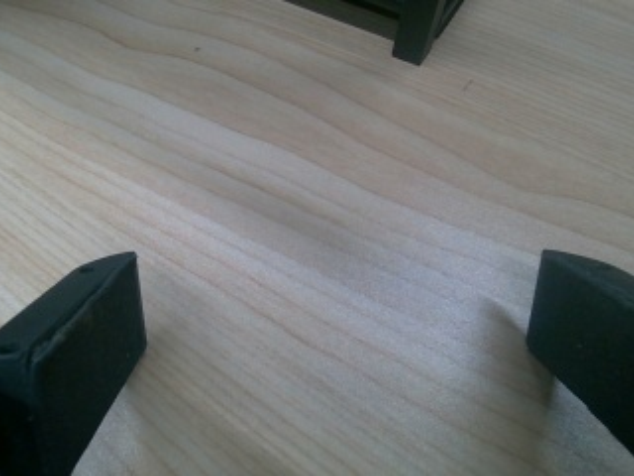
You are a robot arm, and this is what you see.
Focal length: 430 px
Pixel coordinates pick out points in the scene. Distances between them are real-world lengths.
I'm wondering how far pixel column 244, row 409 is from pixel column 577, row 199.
My estimate is 135 millimetres.
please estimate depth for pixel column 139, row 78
186 millimetres or so.
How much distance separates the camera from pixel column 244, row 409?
Somewhere near 122 millimetres.
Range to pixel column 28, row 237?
Estimated at 146 millimetres.
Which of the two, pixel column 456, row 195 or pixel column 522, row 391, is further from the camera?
The more distant is pixel column 456, row 195.
